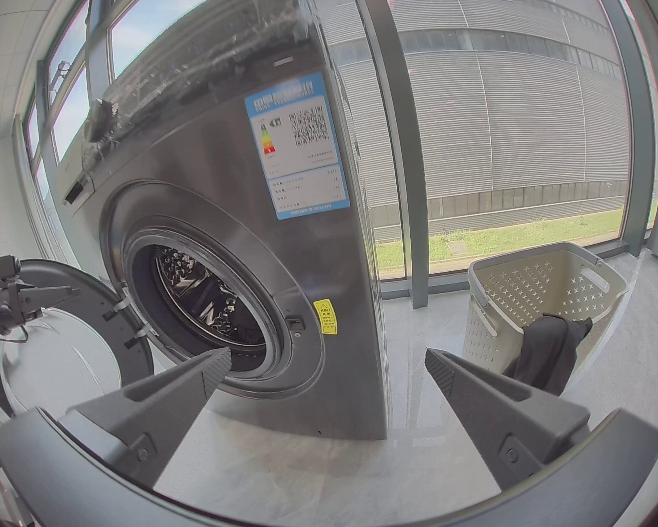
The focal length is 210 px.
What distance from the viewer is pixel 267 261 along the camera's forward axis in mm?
222

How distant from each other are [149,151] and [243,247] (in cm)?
15.4

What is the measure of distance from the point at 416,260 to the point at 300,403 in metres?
0.612

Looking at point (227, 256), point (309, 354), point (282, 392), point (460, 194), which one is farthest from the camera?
point (460, 194)

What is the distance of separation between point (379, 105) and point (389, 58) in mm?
191

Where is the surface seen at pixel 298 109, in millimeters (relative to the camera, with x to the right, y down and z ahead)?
(-22, -115, 133)

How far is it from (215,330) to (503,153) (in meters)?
1.211

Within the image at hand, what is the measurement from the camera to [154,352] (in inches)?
17.10

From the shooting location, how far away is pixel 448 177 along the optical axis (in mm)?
752

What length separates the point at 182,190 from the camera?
19.4cm

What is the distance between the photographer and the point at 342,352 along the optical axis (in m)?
0.269

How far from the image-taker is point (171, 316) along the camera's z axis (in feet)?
1.318

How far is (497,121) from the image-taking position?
60.6 cm

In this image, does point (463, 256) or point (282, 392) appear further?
point (463, 256)

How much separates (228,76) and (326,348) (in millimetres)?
310

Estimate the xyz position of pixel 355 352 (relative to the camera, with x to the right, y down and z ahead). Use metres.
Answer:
(0.034, 0.115, 0.265)

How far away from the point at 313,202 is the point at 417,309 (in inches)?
33.26

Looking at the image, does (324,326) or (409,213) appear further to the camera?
(409,213)

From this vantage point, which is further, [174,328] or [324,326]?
[174,328]

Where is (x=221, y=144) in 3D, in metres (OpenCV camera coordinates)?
(-0.094, -0.103, 0.155)

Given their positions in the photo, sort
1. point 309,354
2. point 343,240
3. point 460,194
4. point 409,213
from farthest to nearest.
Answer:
point 460,194 > point 409,213 > point 309,354 > point 343,240

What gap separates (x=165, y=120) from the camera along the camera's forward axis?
0.145 meters

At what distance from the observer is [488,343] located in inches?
14.65
